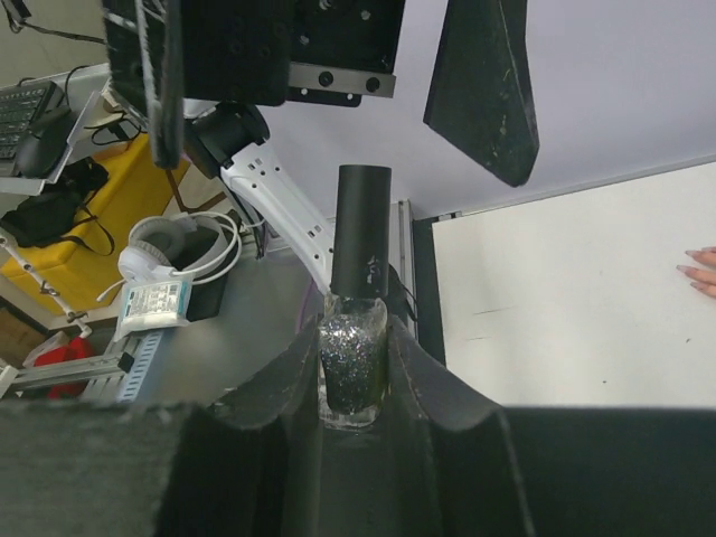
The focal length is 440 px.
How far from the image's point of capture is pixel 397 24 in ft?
0.591

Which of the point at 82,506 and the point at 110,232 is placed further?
the point at 110,232

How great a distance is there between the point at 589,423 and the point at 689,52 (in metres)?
0.796

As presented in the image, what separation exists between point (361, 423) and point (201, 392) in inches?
24.00

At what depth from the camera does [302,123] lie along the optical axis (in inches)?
28.29

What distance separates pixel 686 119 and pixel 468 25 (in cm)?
73.1

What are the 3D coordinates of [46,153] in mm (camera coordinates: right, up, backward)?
(-378, 145, -522)

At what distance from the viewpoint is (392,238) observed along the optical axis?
75.6cm

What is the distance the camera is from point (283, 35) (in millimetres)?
158

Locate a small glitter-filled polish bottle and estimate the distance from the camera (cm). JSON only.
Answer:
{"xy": [352, 369], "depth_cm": 11.6}

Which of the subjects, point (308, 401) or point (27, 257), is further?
point (27, 257)

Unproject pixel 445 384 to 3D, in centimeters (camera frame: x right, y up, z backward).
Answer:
(1.7, -2.2, -8.8)

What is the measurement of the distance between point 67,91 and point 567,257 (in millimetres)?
719

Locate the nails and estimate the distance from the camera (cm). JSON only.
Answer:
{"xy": [684, 267], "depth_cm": 54.1}

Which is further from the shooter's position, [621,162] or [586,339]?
[621,162]

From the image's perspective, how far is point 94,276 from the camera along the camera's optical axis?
221.1 cm

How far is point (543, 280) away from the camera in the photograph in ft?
1.973

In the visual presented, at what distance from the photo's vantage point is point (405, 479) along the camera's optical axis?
0.266 ft

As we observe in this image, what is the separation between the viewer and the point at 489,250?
67.1cm
